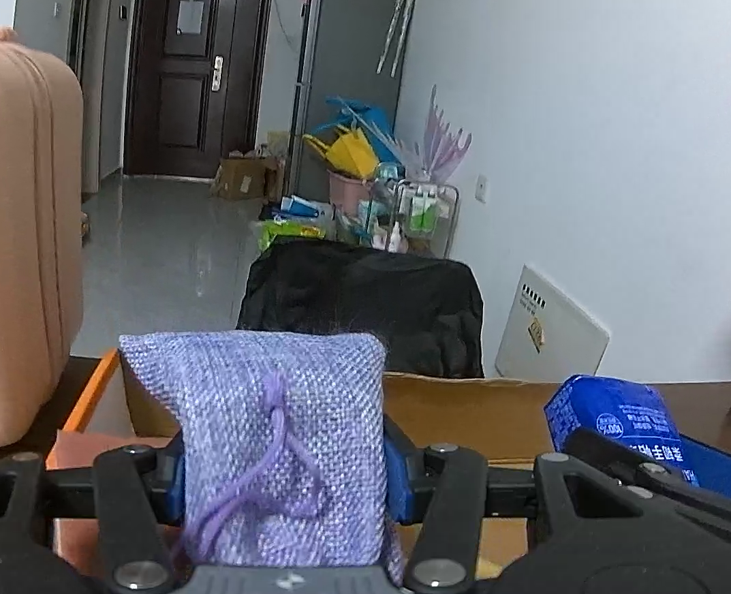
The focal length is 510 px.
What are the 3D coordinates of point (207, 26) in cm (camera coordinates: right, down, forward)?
(-127.1, -231.8, 374.7)

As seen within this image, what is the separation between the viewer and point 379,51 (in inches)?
100.32

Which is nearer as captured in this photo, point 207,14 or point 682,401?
point 682,401

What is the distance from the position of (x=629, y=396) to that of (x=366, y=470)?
11.2cm

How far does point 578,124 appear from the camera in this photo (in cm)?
115.4

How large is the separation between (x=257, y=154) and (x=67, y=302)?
4.052 metres

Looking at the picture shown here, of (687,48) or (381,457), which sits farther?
(687,48)

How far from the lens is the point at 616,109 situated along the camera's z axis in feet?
3.320

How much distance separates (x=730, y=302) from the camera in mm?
706

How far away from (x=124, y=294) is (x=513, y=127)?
69.72 inches

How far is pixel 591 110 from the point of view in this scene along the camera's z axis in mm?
1103

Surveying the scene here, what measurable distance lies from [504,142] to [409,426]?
142.2 cm

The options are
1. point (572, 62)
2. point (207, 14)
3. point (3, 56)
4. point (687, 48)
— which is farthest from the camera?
point (207, 14)

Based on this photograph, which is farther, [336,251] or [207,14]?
[207,14]

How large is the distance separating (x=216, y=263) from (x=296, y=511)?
8.738 feet

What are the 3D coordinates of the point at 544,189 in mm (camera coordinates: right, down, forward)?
(495, -289, 1315)

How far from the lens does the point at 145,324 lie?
1.937 metres

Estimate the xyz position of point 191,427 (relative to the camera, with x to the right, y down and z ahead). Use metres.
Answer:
(-0.040, 0.030, 0.110)

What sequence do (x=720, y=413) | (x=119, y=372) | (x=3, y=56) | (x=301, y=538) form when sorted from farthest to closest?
(x=720, y=413)
(x=119, y=372)
(x=3, y=56)
(x=301, y=538)

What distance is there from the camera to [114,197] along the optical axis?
3466 mm

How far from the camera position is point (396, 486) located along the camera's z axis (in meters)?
0.112

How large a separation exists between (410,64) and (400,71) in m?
0.122

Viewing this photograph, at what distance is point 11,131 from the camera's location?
184 mm
